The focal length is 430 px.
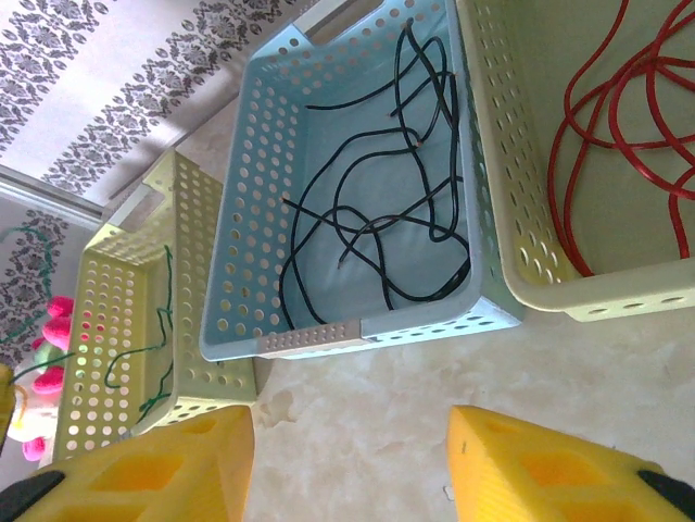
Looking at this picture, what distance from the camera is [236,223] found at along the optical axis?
1.134 ft

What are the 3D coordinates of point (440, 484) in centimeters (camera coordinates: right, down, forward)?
(5.4, 12.6, 24.6)

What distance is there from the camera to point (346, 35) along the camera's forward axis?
0.37 m

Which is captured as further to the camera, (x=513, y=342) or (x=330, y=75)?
(x=330, y=75)

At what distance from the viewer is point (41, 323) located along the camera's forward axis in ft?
2.40

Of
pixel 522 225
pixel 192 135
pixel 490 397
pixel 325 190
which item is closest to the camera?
pixel 522 225

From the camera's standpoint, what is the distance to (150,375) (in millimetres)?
489

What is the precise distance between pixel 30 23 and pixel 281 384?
53.1 centimetres

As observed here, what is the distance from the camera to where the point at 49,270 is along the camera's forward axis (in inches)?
30.13

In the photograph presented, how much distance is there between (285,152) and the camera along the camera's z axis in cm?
40.8

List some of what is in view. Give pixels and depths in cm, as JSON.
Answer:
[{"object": "table", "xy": [380, 413], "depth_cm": 28.6}]

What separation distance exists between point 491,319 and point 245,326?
7.26 inches

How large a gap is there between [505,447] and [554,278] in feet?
0.53

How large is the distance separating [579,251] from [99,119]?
0.69m

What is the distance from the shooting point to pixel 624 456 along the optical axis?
68 millimetres

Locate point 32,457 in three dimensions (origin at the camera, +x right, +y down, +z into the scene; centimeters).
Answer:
(-41.7, 25.3, 55.9)

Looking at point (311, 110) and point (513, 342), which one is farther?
point (311, 110)

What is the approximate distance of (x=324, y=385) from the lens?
32.4 centimetres
